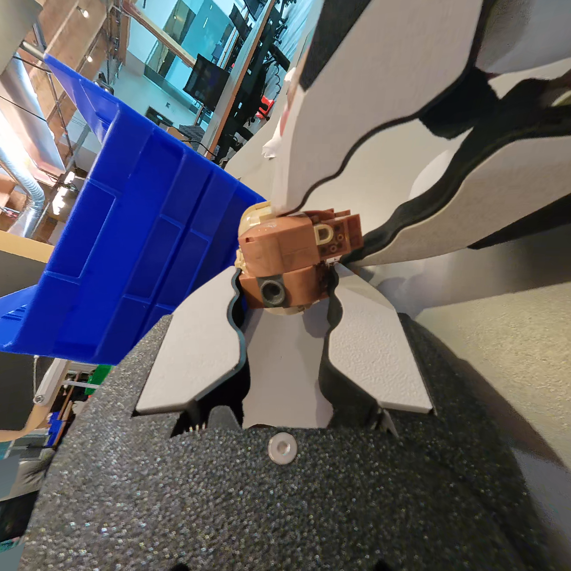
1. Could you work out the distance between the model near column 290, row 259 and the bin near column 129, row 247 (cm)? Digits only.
17.0
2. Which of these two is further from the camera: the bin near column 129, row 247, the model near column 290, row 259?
bin
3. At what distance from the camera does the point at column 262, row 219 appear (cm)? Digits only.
11.6
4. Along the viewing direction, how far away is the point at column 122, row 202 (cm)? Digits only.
19.2
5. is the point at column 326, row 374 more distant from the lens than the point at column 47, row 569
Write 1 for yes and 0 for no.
1
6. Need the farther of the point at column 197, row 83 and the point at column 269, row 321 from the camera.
point at column 197, row 83
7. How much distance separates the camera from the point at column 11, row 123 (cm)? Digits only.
360.2
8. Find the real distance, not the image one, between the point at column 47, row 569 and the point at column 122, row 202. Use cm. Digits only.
21.3
